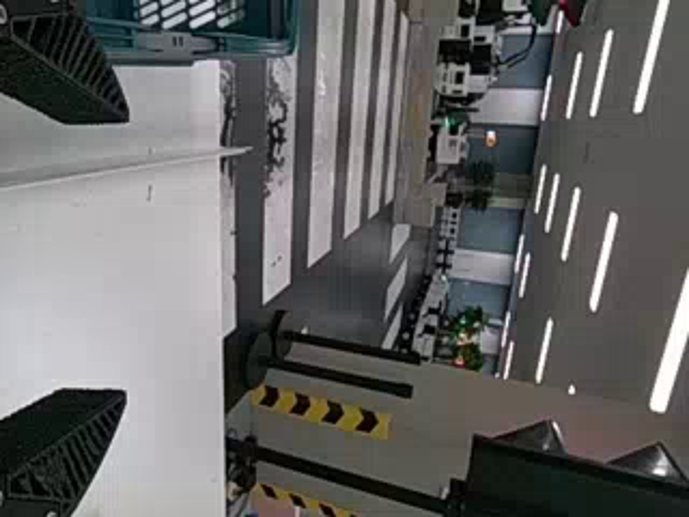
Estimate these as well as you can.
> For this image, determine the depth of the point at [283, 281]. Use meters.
2.914
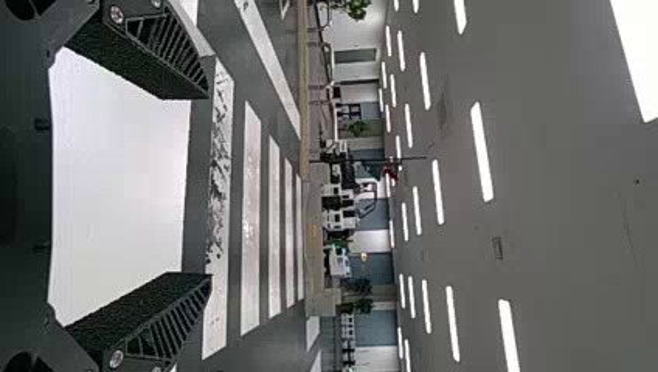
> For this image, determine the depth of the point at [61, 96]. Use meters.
0.371
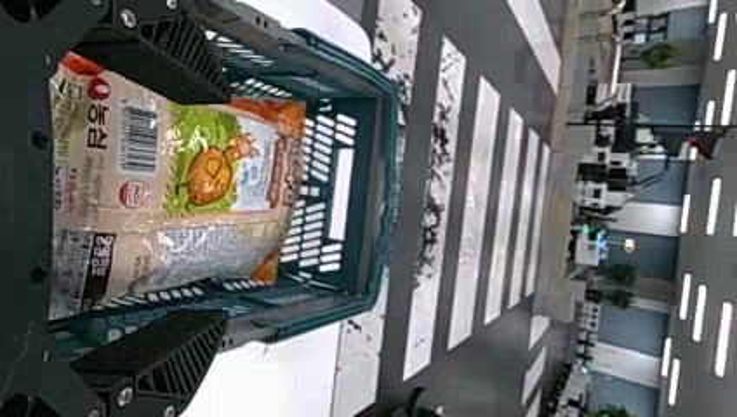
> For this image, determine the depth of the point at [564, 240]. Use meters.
6.845
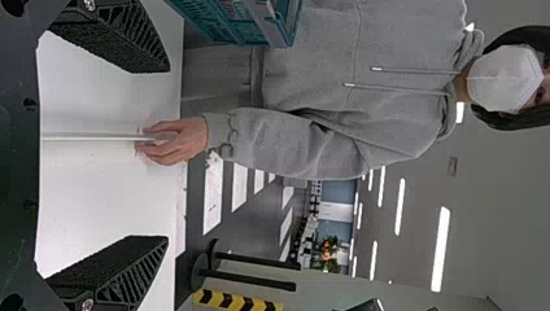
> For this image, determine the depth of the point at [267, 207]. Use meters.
5.237
